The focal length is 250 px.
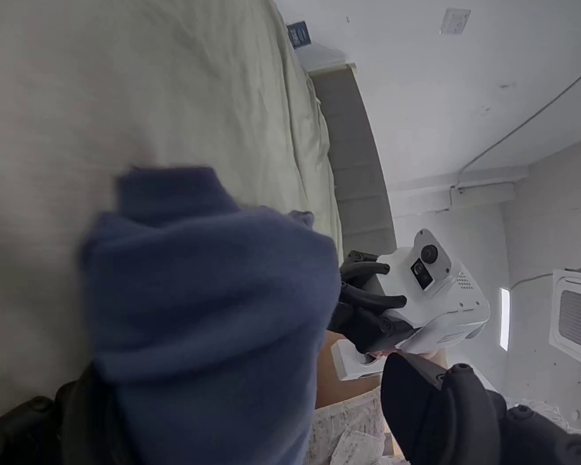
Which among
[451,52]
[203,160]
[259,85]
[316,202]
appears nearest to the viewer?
[203,160]

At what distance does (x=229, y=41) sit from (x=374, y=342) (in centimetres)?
29.9

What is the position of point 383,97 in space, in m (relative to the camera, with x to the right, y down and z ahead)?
(0.734, -1.075, 1.740)

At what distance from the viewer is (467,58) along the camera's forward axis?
45.90 inches

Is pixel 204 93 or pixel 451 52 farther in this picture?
pixel 451 52

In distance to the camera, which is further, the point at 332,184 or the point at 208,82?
the point at 332,184

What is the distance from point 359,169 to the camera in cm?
119.5

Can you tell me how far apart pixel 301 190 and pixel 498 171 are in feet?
19.153

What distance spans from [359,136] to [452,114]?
1.644 m

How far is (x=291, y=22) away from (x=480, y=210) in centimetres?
590.1

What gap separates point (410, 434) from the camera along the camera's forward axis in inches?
2.52

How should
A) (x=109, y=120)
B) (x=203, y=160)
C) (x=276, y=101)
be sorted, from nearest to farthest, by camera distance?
(x=109, y=120) → (x=203, y=160) → (x=276, y=101)

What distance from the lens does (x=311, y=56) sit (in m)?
1.234

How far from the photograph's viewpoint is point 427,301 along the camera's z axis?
0.593 ft

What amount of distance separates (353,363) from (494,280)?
20.375ft

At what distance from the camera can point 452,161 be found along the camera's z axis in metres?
3.644

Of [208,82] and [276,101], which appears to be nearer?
[208,82]

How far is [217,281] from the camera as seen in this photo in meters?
0.081

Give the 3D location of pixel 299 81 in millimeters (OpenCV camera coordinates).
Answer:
(38, -596, 886)

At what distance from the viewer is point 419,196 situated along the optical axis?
17.072 ft

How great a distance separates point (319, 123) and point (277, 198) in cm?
96.8

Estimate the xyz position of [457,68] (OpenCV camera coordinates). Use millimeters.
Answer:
(1197, -1191, 1299)

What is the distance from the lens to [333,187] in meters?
1.155
